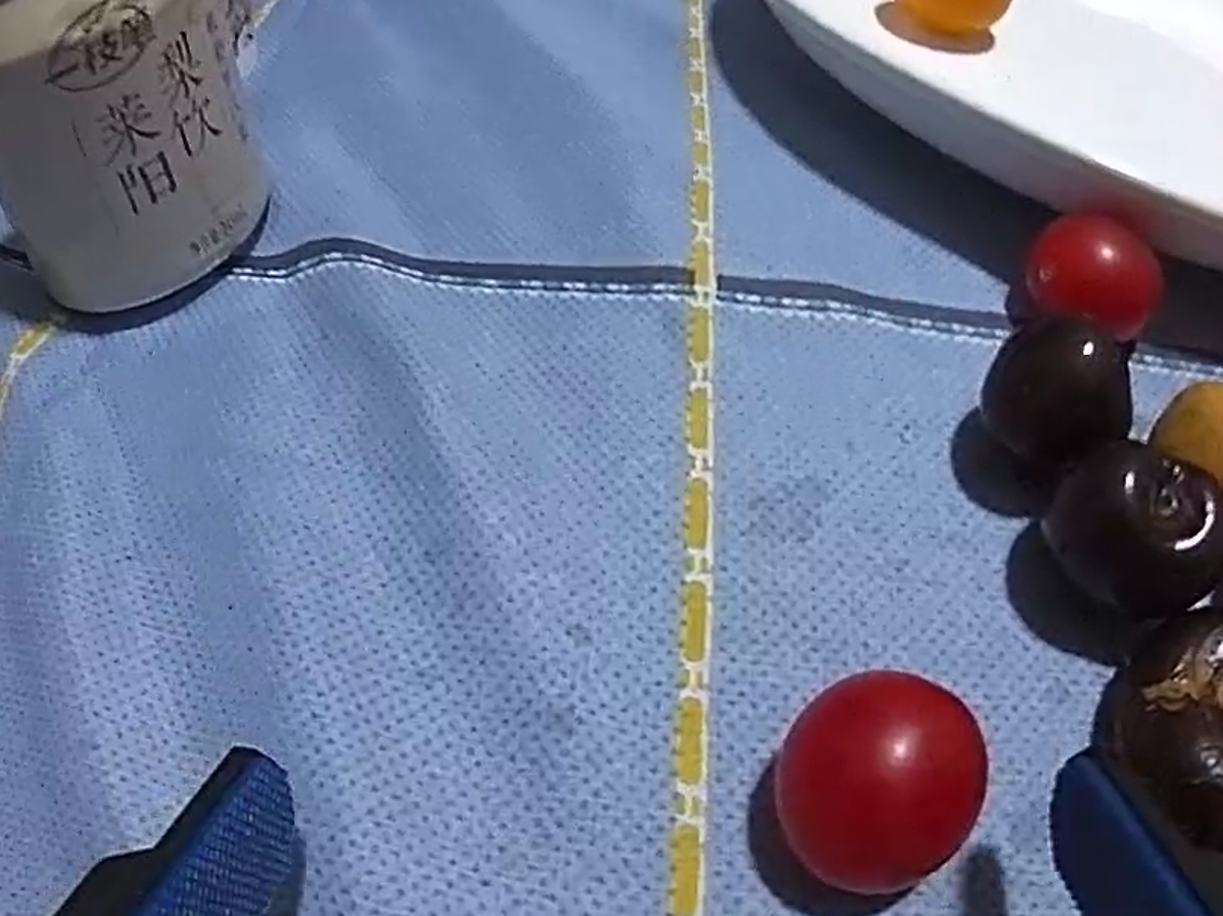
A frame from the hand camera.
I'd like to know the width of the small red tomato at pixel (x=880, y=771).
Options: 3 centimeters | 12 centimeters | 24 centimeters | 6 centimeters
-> 3 centimeters
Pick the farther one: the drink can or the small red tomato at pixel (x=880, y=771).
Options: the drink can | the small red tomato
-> the drink can
